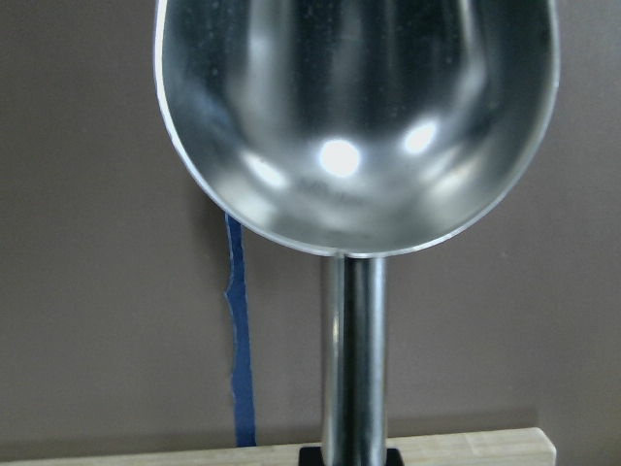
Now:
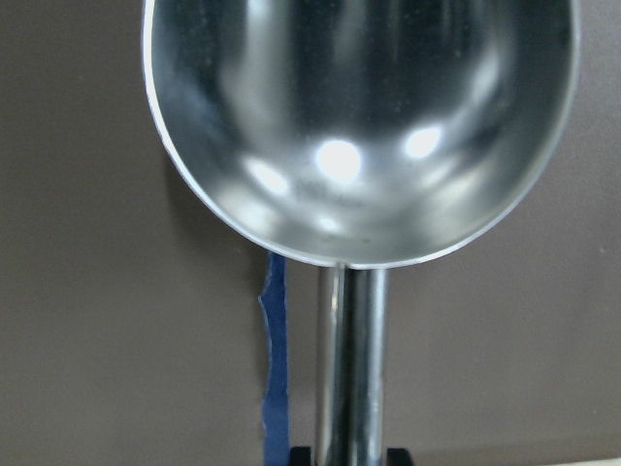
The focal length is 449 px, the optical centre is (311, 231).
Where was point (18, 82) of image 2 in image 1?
[34, 131]
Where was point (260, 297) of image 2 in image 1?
[226, 293]
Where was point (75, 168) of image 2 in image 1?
[78, 195]
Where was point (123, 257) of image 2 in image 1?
[117, 262]
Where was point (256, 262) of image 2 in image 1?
[221, 265]
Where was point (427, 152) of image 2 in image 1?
moved
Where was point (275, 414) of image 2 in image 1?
[241, 385]
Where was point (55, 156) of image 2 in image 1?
[63, 186]
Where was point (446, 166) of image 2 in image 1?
moved
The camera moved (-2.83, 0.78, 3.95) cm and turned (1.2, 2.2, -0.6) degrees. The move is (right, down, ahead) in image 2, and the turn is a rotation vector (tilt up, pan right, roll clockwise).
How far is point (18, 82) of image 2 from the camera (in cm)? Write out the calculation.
Match in image 1: (34, 131)
Lens distortion: small
Corrected for the turn = (34, 131) rotated by (-1.2, -2.2, 0.6) degrees = (12, 135)
Disparity in y = 135 - 82 = 53 px
Pixels from centre = 135 - 231 = -96 px
Depth = (focal length * move down - pixels from centre * move ahead) / disparity = (449 * 0.78 - (-96) * 3.95) / 53 = (350.22 - (-379.2)) / 53 = 729.42 / 53 = 13.8 cm
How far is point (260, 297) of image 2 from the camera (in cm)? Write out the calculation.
Match in image 1: (226, 293)
Lens distortion: small
Corrected for the turn = (226, 293) rotated by (-1.2, -2.2, 0.6) degrees = (207, 302)
Disparity in x = 207 - 260 = -53 px
Pixels from centre = 207 - 311 = -104 px
Depth = (focal length * move right - pixels from centre * move ahead) / disparity = (449 * (-2.83) - (-104) * 3.95) / (-53) = (-1270.67 - (-410.8)) / (-53) = -859.87 / (-53) = 16.2 cm
